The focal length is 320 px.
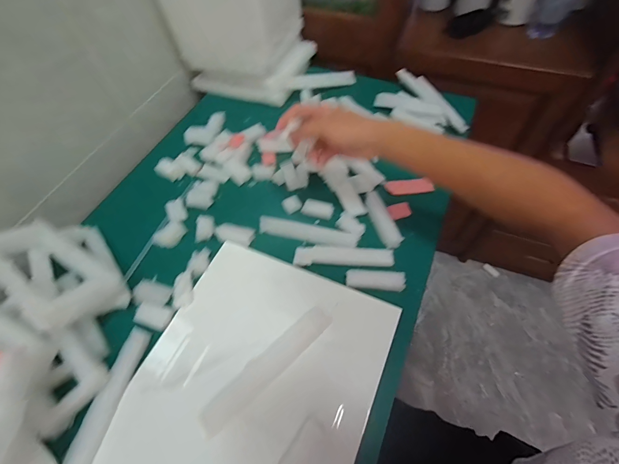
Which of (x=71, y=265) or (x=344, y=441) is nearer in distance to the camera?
(x=344, y=441)

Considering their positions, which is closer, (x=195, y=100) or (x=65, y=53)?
(x=65, y=53)

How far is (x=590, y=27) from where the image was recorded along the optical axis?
0.74 meters

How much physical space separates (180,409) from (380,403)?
9.90 inches

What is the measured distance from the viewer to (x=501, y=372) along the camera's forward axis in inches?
40.50

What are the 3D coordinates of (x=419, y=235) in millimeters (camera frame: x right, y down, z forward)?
(181, 5, 524)

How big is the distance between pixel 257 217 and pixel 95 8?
454 mm

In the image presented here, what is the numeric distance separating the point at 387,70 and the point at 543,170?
0.52 m

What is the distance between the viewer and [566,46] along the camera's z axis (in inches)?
27.78

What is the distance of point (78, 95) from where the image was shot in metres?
0.56

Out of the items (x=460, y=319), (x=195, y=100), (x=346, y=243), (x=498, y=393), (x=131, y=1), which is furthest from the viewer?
(x=460, y=319)

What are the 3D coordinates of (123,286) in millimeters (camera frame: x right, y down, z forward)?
(-267, 78, 458)

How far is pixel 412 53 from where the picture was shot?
2.400 feet

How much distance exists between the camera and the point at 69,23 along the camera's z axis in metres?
0.51

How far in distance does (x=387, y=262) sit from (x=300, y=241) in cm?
14.1

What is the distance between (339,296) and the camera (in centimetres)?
45.4

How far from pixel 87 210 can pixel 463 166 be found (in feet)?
2.02

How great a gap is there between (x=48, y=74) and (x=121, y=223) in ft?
0.85

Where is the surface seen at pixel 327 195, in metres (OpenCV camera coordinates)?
(0.033, -0.067, 0.577)

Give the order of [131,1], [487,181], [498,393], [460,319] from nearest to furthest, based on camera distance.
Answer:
[487,181] < [131,1] < [498,393] < [460,319]

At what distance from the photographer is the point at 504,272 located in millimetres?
1177

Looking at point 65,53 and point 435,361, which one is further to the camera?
point 435,361

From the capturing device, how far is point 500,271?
118.9cm
